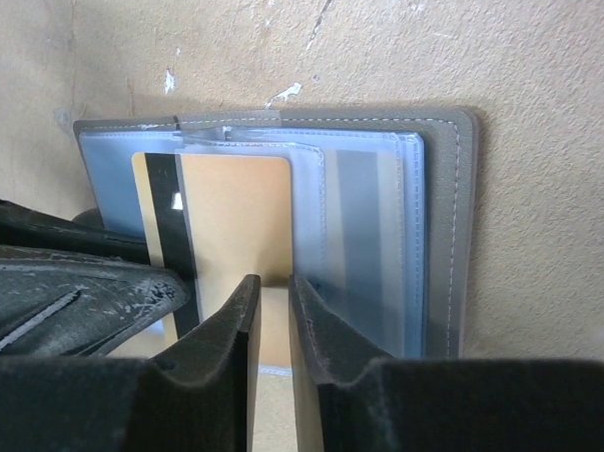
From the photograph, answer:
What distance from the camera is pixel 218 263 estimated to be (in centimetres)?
15.6

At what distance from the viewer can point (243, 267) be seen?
153mm

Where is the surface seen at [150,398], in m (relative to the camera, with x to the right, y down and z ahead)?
(-0.013, 0.015, 0.035)

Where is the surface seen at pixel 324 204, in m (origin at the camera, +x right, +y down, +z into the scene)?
(0.006, -0.006, 0.130)

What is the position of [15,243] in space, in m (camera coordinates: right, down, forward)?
(-0.105, 0.006, 0.152)

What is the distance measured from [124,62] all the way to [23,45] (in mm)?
77

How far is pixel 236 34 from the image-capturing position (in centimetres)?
13.6

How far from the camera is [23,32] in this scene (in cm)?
20.0

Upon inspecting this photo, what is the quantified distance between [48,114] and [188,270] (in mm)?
125

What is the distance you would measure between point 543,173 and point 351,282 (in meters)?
0.059

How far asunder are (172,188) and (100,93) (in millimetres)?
68

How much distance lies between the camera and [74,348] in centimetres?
14.6

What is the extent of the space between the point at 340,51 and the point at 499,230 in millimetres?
63

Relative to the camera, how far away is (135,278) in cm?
14.3

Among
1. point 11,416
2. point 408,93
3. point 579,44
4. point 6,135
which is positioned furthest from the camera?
point 6,135

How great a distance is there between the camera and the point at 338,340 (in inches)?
3.45

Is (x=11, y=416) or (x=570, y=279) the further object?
(x=570, y=279)

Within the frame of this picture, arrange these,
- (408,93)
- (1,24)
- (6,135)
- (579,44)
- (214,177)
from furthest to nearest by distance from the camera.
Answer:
(6,135) > (1,24) > (214,177) > (408,93) > (579,44)

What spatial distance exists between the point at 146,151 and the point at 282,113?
0.179 feet

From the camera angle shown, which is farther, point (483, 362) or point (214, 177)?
point (214, 177)

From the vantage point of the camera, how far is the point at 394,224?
0.393 ft

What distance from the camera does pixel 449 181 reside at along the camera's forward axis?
111 mm

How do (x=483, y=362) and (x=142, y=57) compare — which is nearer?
(x=483, y=362)
